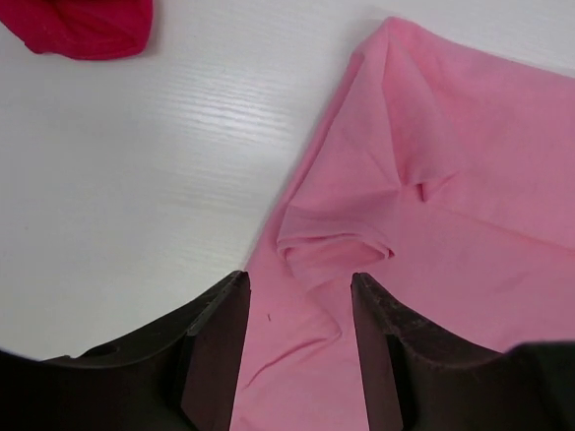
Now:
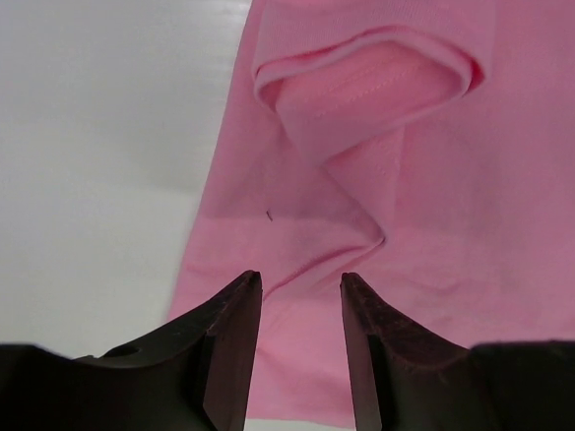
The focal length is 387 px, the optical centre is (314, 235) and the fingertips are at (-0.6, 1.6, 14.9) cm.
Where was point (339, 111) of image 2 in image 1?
[321, 263]
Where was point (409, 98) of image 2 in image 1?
[358, 258]
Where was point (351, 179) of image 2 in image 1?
[324, 298]
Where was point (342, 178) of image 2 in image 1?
[319, 297]
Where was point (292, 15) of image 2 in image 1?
[302, 216]
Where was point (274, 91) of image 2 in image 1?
[286, 249]
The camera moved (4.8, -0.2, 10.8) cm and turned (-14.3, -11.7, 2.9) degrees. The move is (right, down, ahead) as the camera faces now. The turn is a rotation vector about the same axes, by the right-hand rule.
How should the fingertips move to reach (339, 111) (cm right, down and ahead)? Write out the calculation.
In image 1: (321, 263)
Lens distortion: small
Corrected for the turn = (321, 263) rotated by (14.3, 11.7, -2.9) degrees = (401, 162)
Disparity in x = 401 - 339 = 62 px
Pixels from centre = 401 - 314 = 87 px
Depth = (focal length * move right - pixels from centre * move ahead) / disparity = (387 * 4.8 - 87 * 10.8) / 62 = (1857.6 - 939.6) / 62 = 918 / 62 = 14.8 cm
Right of the camera = (x - centre x) * depth / focal length = (339 - 314) * 14.8 / 387 = 1.0 cm
Down from the camera = (y - centre y) * depth / focal length = (111 - 235) * 14.8 / 387 = -4.7 cm
Offset = (right, down, depth) - fingertips = (1.0, -4.7, 14.8) - (-0.6, 1.6, 14.9) = (1.6, -6.3, -0.1) cm
Would the fingertips close on that exact spot? no
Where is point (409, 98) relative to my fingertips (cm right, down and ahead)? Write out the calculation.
In image 1: (358, 258)
Lens distortion: small
Corrected for the turn = (358, 258) rotated by (14.3, 11.7, -2.9) degrees = (442, 154)
Disparity in y = 154 - 98 = 56 px
Pixels from centre = 154 - 235 = -81 px
Depth = (focal length * move down - pixels from centre * move ahead) / disparity = (387 * (-0.2) - (-81) * 10.8) / 56 = (-77.4 - (-874.8)) / 56 = 797.4 / 56 = 14.2 cm
Right of the camera = (x - centre x) * depth / focal length = (409 - 314) * 14.2 / 387 = 3.5 cm
Down from the camera = (y - centre y) * depth / focal length = (98 - 235) * 14.2 / 387 = -5.0 cm
Offset = (right, down, depth) - fingertips = (3.5, -5.0, 14.2) - (-0.6, 1.6, 14.9) = (4.1, -6.6, -0.7) cm
Would the fingertips close on that exact spot? no
